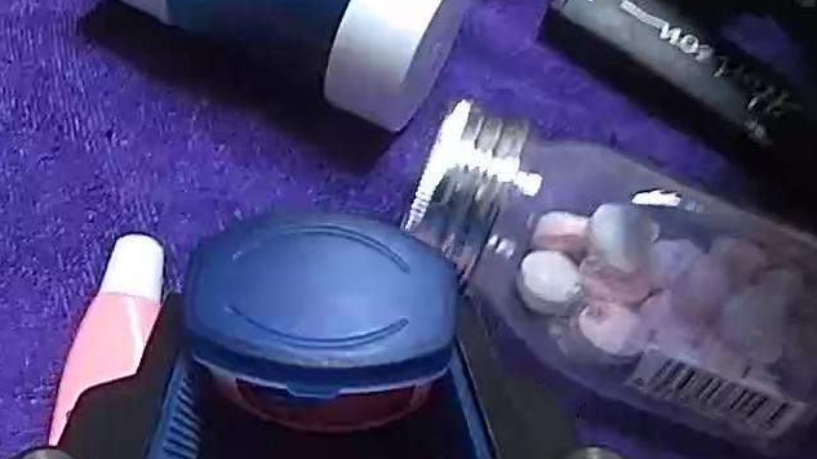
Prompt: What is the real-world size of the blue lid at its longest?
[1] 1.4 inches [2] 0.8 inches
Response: 1

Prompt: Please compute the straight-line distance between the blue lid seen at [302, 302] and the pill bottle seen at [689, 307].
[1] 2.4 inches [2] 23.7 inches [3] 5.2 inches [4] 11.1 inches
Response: 1

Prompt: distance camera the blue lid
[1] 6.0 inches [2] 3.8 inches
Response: 2

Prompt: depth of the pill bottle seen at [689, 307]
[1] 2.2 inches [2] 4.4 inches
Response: 2

